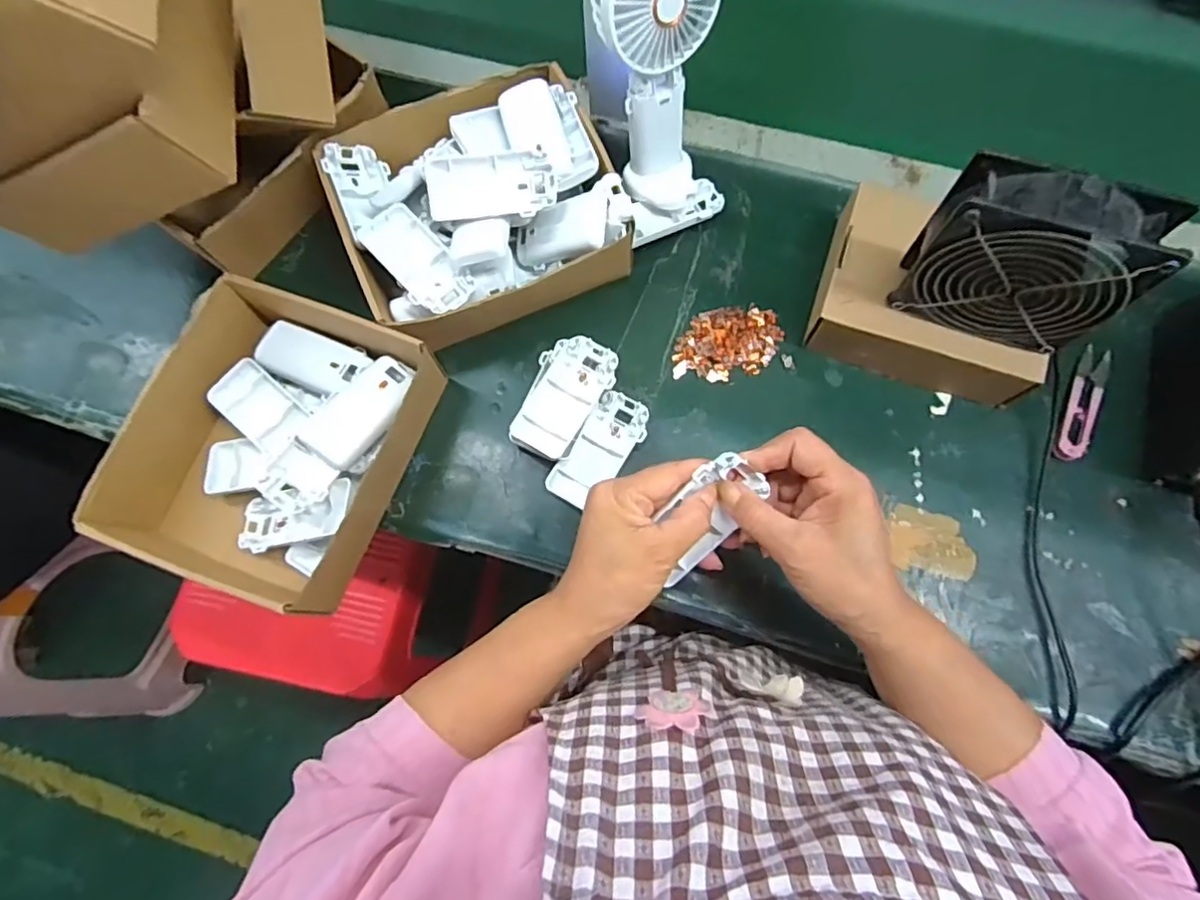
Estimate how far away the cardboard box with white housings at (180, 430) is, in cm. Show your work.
Edges: (320, 302), (187, 580)
Actual size ≈ 23.4 cm
Size in the image = √((320 − 187)² + (580 − 302)²) = 308 px
Focal length ≈ 600 px
Depth = focal length × actual size ÷ size in the image = 600 × 23.4 ÷ 308 = 45.6 cm
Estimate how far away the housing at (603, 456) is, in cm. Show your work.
Edges: (635, 400), (565, 502)
Actual size ≈ 9.7 cm
Size in the image = √((635 − 565)² + (502 − 400)²) = 124 px
Depth = focal length × actual size ÷ size in the image = 600 × 9.7 ÷ 124 = 46.9 cm
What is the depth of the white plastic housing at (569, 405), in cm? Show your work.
Edges: (591, 339), (534, 453)
Actual size ≈ 9.8 cm
Size in the image = √((591 − 534)² + (453 − 339)²) = 127 px
Depth = focal length × actual size ÷ size in the image = 600 × 9.8 ÷ 127 = 46.3 cm
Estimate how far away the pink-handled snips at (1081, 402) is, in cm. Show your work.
Edges: (1093, 345), (1063, 461)
Actual size ≈ 9.5 cm
Size in the image = √((1093 − 1063)² + (461 − 345)²) = 120 px
Depth = focal length × actual size ÷ size in the image = 600 × 9.5 ÷ 120 = 47.5 cm
